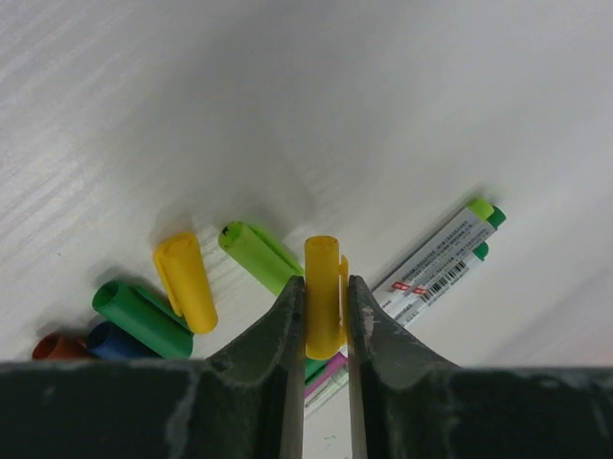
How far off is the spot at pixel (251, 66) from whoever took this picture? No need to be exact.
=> around 11cm
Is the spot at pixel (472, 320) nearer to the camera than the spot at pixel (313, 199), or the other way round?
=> the spot at pixel (313, 199)
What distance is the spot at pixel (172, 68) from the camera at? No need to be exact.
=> around 10cm
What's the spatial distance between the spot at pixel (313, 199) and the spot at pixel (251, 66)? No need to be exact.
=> around 5cm
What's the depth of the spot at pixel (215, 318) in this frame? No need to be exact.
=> around 15cm
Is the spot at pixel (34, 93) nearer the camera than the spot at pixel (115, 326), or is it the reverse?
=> the spot at pixel (34, 93)
